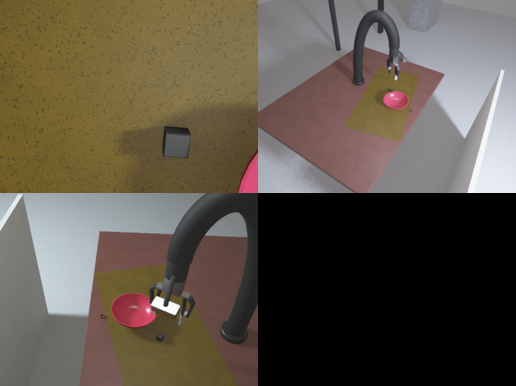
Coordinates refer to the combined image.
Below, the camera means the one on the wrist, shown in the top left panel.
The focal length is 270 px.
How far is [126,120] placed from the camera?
0.231 metres

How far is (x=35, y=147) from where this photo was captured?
0.795 ft

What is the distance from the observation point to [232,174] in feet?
0.760

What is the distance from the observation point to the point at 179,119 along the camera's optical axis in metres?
0.227

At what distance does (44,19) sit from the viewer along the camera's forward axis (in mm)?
221

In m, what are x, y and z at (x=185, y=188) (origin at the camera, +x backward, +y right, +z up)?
(-0.238, 0.051, -0.083)

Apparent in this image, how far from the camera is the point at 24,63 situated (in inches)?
9.02

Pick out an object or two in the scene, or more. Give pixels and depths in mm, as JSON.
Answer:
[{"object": "block", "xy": [176, 142], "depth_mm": 210}]

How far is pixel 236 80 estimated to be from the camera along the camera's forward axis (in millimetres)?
217

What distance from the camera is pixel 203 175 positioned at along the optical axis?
0.768 ft
